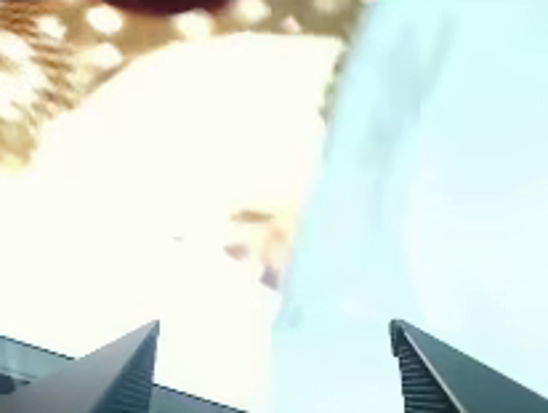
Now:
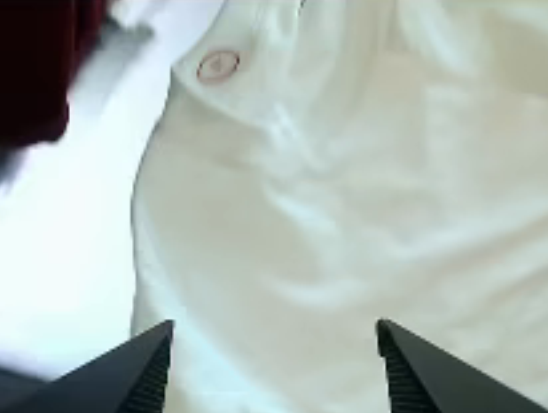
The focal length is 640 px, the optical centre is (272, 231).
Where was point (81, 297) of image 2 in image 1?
[213, 201]
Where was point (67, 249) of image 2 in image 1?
[199, 140]
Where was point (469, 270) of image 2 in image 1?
out of view
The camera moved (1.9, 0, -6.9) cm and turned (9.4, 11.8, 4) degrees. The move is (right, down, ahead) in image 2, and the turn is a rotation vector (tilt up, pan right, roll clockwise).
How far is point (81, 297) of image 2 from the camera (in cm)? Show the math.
In image 1: (213, 201)
Lens distortion: small
Without the rotation = (213, 201) rotated by (-9.4, -11.8, -4) degrees = (76, 317)
Parallax in y = 317 − 297 = 20 px
Pixels from centre = 317 − 231 = 86 px
Depth = (focal length × move down − pixels from centre × move ahead) ÷ parallax = (640 × 0 − 86 × (-6.9)) ÷ 20 = (0 − (-593.4)) ÷ 20 = 593.4 ÷ 20 = 29.7 cm
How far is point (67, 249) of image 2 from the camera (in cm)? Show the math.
In image 1: (199, 140)
Lens distortion: small
Without the rotation = (199, 140) rotated by (-9.4, -11.8, -4) degrees = (59, 254)
Parallax in x = 59 − 67 = -8 px, too small to triangulate
Depth by eye ≈ 28.8 cm
